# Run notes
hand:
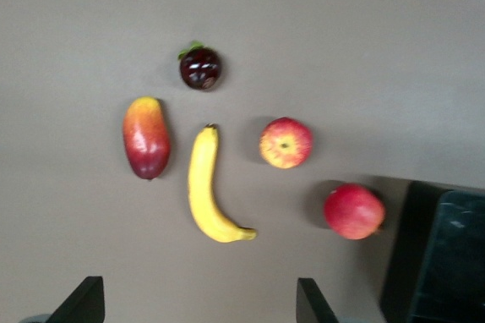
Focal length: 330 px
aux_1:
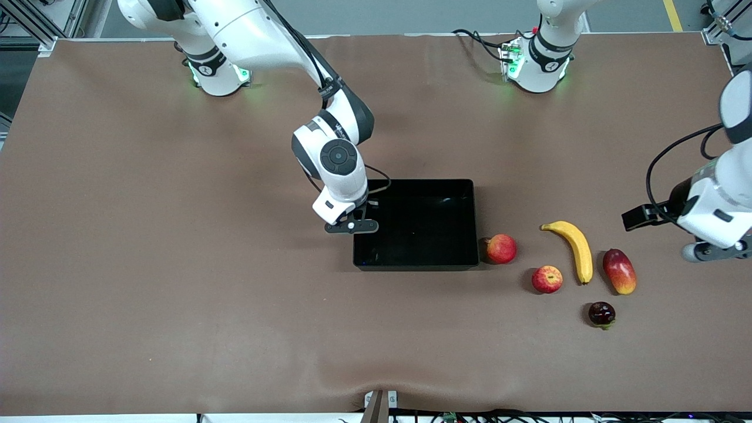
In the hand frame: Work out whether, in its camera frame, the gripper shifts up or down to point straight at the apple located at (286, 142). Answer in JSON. {"answer": "up"}
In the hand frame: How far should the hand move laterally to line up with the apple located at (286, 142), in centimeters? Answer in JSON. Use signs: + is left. {"left_cm": -9.7}
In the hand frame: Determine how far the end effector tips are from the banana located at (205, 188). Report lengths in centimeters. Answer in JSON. {"answer_cm": 33.3}
